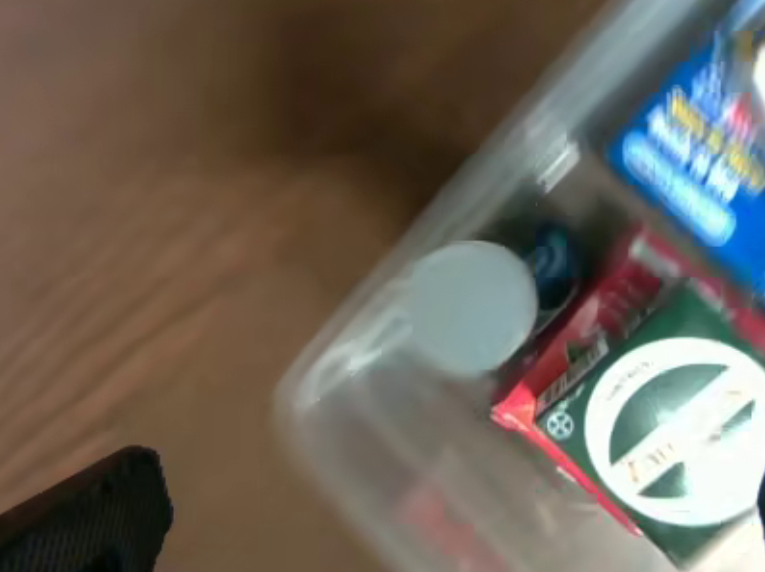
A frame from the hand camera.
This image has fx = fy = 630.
Q1. Measured horizontally, which side edge of the photo is a shorter distance from the blue box at pixel (752, 216): left or right?
(A) left
(B) right
A1. (B) right

Q2. Relative to the green box at pixel (685, 428), is the camera's pointing error a rightward one?
(A) yes
(B) no
A2. (B) no

Q3. With the gripper at the image centre, which of its sides is less likely to bump the blue box at pixel (752, 216), right or left?
(A) right
(B) left
A3. (B) left

Q4. If something struck the green box at pixel (685, 428) on its right as seen in the photo, would the green box at pixel (685, 428) move toward the middle or the edge of the frame?
(A) the middle
(B) the edge
A4. (A) the middle

